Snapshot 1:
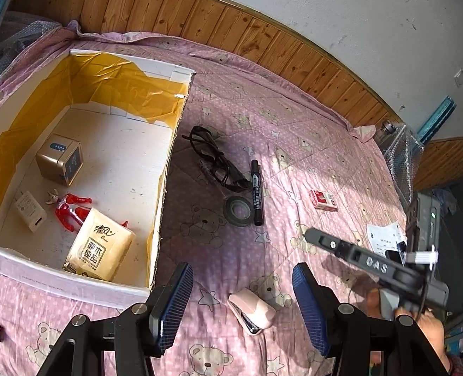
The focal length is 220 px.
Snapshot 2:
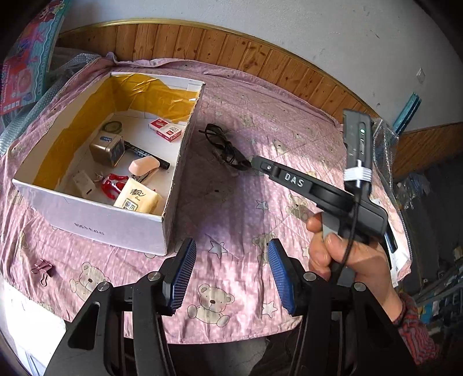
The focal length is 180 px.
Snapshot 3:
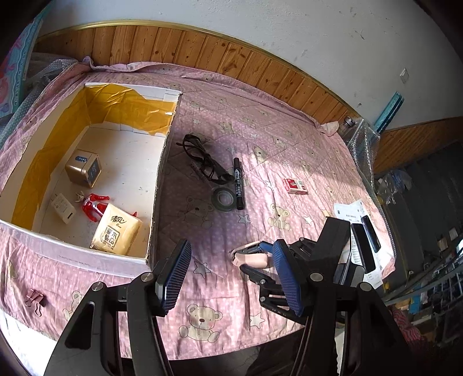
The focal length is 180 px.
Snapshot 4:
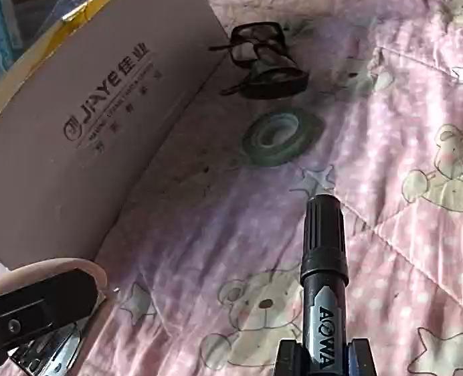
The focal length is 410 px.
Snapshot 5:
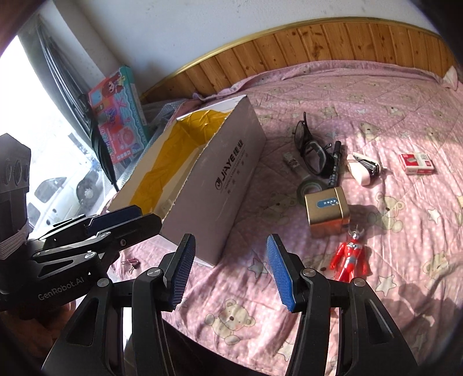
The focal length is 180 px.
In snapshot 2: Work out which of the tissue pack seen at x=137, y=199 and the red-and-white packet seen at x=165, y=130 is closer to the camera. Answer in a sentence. Comparing the tissue pack seen at x=137, y=199 and the red-and-white packet seen at x=165, y=130, the smaller distance from the camera belongs to the tissue pack.
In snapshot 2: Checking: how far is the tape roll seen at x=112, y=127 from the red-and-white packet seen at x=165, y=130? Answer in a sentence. distance from the tape roll seen at x=112, y=127 to the red-and-white packet seen at x=165, y=130 is roughly 130 millimeters
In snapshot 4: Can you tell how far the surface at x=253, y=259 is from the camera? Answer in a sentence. From the lens, the surface at x=253, y=259 is about 218 millimeters away.
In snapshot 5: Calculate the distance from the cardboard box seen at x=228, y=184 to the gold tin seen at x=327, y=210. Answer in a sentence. The distance separating the cardboard box seen at x=228, y=184 and the gold tin seen at x=327, y=210 is roughly 150 millimeters.
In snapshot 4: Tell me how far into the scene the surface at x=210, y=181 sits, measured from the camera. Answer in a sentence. The camera is separated from the surface at x=210, y=181 by 283 millimeters.
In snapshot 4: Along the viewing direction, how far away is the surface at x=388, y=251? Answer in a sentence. In camera coordinates, the surface at x=388, y=251 has a depth of 181 millimeters.
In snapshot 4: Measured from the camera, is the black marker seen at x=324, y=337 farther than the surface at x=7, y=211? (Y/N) N
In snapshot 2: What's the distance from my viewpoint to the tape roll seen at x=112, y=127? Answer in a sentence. The tape roll seen at x=112, y=127 appears at a camera distance of 310 millimeters.
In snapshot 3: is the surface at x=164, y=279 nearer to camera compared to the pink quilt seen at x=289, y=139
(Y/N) Y
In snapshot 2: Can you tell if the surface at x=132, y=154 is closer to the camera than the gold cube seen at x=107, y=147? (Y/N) N
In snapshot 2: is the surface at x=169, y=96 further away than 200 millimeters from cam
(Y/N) Y
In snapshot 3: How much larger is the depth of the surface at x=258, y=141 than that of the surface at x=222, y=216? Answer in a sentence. The surface at x=258, y=141 sits deeper in the scene than the surface at x=222, y=216, by 182 millimeters.
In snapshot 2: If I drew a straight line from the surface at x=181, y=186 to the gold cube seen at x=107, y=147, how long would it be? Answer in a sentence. The distance of the surface at x=181, y=186 from the gold cube seen at x=107, y=147 is about 149 millimeters.
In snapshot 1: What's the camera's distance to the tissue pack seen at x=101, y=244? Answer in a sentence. The distance from the camera to the tissue pack seen at x=101, y=244 comes out to 170 millimeters.
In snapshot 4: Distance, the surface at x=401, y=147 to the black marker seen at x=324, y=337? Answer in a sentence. The distance separating the surface at x=401, y=147 and the black marker seen at x=324, y=337 is roughly 148 millimeters.
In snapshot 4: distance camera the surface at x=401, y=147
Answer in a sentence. Looking through the camera, the surface at x=401, y=147 is about 218 millimeters away.
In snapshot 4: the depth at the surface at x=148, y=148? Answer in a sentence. The surface at x=148, y=148 lies at roughly 337 millimeters from the camera.
